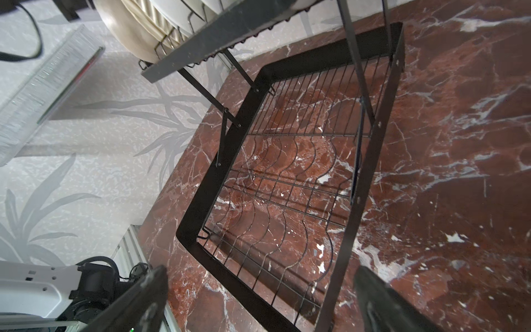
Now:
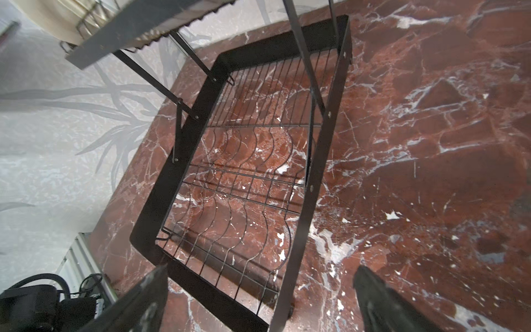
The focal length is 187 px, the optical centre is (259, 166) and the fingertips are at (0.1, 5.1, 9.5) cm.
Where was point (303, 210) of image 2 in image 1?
[349, 223]
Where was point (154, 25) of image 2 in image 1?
[222, 44]
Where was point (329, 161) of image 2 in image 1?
[377, 173]
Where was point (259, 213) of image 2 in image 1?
[298, 221]
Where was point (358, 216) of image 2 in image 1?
[411, 235]
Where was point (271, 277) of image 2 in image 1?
[309, 288]
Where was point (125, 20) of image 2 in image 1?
[198, 42]
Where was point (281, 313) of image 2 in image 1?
[322, 329]
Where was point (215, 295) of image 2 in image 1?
[251, 298]
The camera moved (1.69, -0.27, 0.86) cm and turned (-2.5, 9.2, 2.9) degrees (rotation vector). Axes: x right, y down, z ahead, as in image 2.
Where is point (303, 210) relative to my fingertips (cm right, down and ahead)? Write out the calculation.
Same point in image 1: (349, 223)
Lens distortion: small
With the camera's turn undone = (349, 223) rotated by (2.5, -9.2, -2.9) degrees = (316, 207)
Parallax in x = 316 − 303 = 13 px
Pixels from centre = 316 − 259 = 57 px
Depth = (focal length × move right − pixels from centre × move ahead) / parallax = (187 × 1.69 − 57 × 0.86) / 13 = (316.03 − 49.02) / 13 = 267.01 / 13 = 20.5 cm
Right of the camera ≈ 4.9 cm
Down from the camera ≈ 4.5 cm
Offset = (right, down, depth) − fingertips = (4.9, 4.5, 20.5) − (0.1, 5.1, 9.5) = (4.8, -0.6, 11.0) cm
Between the fingers? no
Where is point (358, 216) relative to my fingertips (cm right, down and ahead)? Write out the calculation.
Same point in image 1: (411, 235)
Lens distortion: small
With the camera's turn undone = (411, 235) rotated by (2.5, -9.2, -2.9) degrees = (368, 213)
Parallax in x = 368 − 358 = 10 px
Pixels from centre = 368 − 259 = 109 px
Depth = (focal length × move right − pixels from centre × move ahead) / parallax = (187 × 1.69 − 109 × 0.86) / 10 = (316.03 − 93.74) / 10 = 222.29 / 10 = 22.2 cm
Right of the camera ≈ 11.8 cm
Down from the camera ≈ 5.5 cm
Offset = (right, down, depth) − fingertips = (11.8, 5.5, 22.2) − (0.1, 5.1, 9.5) = (11.7, 0.4, 12.7) cm
Between the fingers? no
